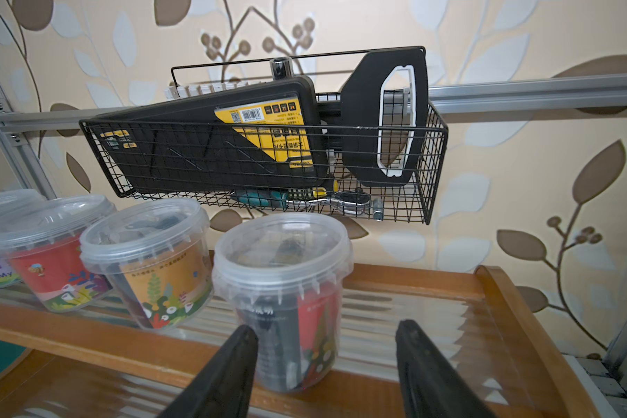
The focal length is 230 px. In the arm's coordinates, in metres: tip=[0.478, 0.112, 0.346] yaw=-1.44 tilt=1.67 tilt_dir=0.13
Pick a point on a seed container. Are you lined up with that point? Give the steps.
Seed container: at (283, 296)
Spot straight below the gripper: (331, 407)
Gap right in the picture ≈ -0.015 m
Gap up in the picture ≈ 0.006 m
Picture right, in the arm's axes = (cos(yaw), sin(yaw)) = (cos(-1.44), sin(-1.44)) = (0.130, -0.991)
Picture up, in the arm's axes = (-sin(yaw), cos(yaw)) = (0.991, 0.130)
Move = gap right × picture right + gap up × picture up = -0.015 × (0.130, -0.991) + 0.006 × (0.991, 0.130) = (0.004, 0.016) m
New position = tip + move = (0.478, 0.112) + (0.004, 0.016) = (0.482, 0.128) m
Length of the move = √(0.004² + 0.016²) = 0.016 m
Lined up (within 0.02 m)? 0.016 < 0.02, so yes
